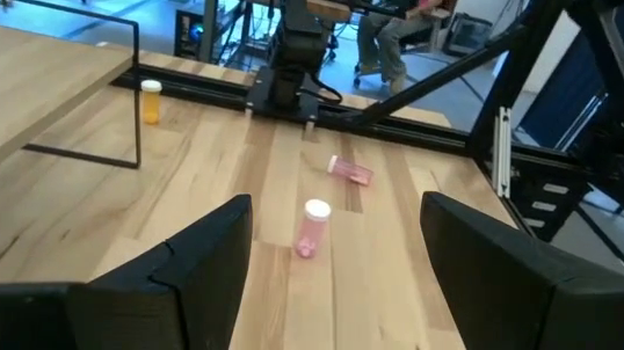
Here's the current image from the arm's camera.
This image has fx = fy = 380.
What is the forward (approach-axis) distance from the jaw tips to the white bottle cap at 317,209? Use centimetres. 23.7 cm
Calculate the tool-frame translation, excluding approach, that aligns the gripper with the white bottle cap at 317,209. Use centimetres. right: 0.4 cm, down: 13.4 cm
